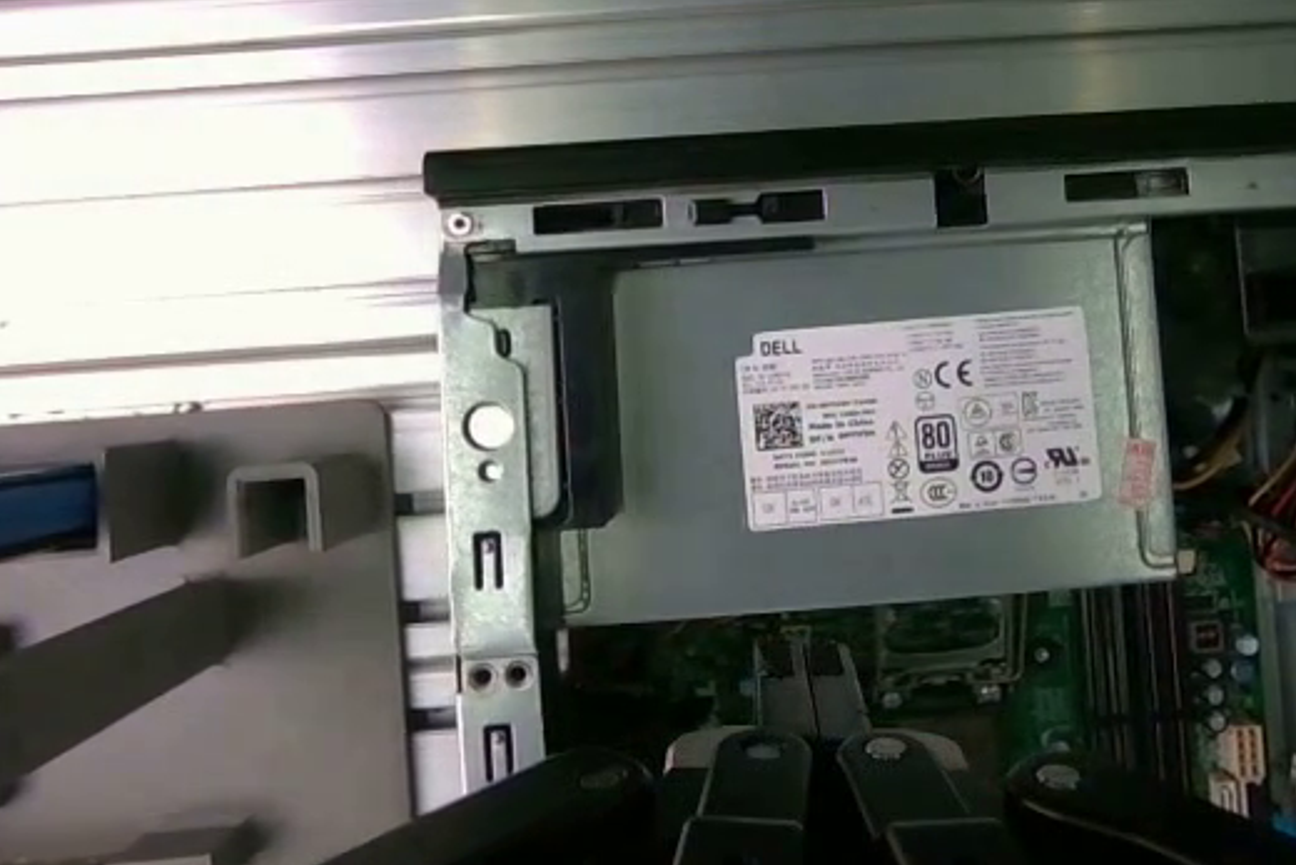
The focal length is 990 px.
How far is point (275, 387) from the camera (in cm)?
36.8
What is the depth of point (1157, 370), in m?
0.215
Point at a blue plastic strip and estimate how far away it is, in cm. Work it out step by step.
Location: (18, 514)
Endpoints: (16, 471), (25, 555)
Span in the image = √((25 - 16)² + (555 - 471)²) = 84 px
Physical span ≈ 2.5 cm
Depth = focal length · physical span / span in the image = 990 · 2.5 / 84 = 29.5 cm
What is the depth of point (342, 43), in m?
0.376
